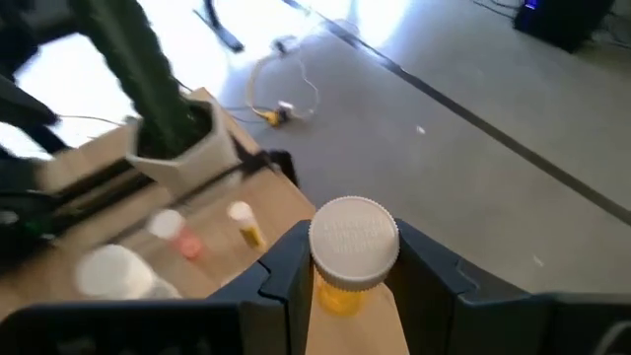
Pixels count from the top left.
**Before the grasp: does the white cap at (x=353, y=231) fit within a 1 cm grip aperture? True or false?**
false

